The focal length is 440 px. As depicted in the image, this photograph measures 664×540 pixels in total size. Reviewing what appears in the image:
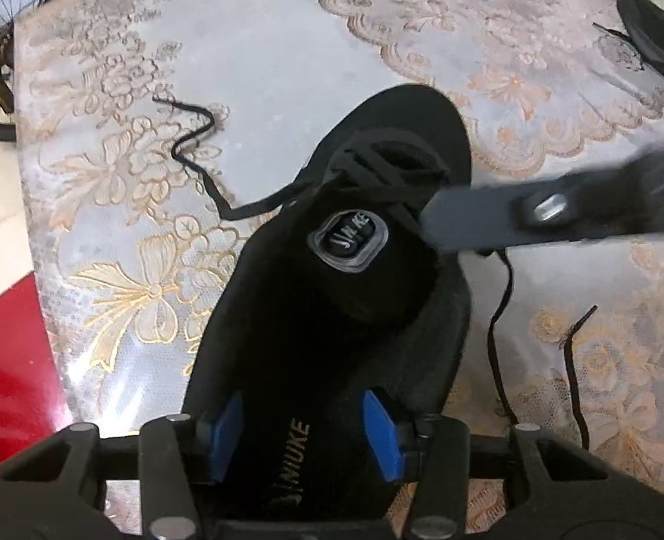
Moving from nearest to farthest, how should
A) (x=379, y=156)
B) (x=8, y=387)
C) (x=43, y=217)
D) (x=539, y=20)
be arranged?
(x=379, y=156) < (x=43, y=217) < (x=539, y=20) < (x=8, y=387)

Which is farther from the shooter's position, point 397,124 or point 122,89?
point 122,89

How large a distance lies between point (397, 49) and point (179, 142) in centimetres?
21.0

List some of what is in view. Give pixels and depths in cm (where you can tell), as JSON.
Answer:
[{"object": "table", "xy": [270, 40], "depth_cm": 36.3}, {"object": "laces", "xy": [388, 171]}]

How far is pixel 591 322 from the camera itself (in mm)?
256

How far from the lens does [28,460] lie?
2.66 inches

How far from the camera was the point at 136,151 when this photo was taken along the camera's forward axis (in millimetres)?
300

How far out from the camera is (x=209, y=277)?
25.8 centimetres

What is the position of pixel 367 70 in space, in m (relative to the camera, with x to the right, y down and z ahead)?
(0.032, -0.169, 0.347)

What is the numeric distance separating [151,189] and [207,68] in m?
0.13

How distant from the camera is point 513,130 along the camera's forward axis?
0.33 m

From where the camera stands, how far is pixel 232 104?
0.32m

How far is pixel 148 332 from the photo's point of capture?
24.1 centimetres

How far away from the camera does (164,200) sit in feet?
0.92

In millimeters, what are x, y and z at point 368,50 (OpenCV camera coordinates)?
(34, -195, 359)

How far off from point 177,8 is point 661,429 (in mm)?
571

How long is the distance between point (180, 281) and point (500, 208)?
0.19m

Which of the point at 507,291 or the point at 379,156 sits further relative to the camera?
the point at 507,291
